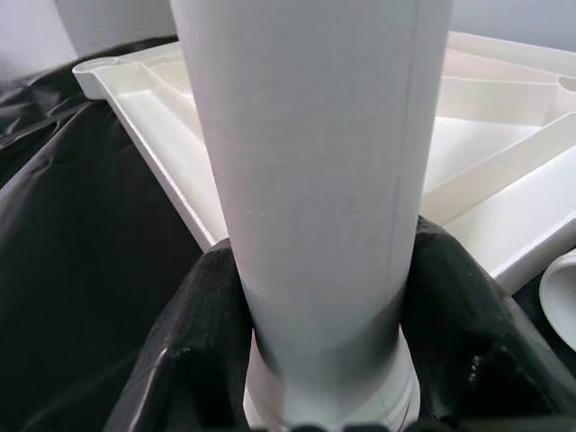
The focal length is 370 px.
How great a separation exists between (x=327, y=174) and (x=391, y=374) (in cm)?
5.4

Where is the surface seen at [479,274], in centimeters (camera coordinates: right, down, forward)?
(3.3, 1.1, 6.2)

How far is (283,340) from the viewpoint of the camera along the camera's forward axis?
0.07m

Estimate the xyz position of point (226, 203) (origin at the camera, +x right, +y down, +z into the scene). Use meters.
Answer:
(-0.011, -0.001, 0.063)

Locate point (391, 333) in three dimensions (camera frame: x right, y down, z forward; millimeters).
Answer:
(21, 25, 74)

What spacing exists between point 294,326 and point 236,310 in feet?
0.04

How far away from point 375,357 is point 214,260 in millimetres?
38

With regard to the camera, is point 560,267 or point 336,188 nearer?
point 336,188

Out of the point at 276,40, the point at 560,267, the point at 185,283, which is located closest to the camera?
the point at 276,40

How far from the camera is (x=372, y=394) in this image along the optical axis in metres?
0.08

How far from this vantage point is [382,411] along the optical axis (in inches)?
3.21

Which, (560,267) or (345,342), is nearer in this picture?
(345,342)

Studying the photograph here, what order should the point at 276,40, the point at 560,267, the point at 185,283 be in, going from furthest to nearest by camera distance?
the point at 560,267 → the point at 185,283 → the point at 276,40

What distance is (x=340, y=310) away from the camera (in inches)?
2.53

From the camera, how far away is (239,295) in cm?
6.7

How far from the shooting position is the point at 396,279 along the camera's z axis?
65mm

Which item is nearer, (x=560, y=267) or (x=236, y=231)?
(x=236, y=231)

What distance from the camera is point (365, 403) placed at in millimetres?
81

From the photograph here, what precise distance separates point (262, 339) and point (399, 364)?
0.03 metres

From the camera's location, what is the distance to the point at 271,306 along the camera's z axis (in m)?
0.07

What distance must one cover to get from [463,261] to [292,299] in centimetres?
3.1

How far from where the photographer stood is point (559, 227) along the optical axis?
12.7 cm

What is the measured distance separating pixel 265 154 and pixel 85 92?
376mm
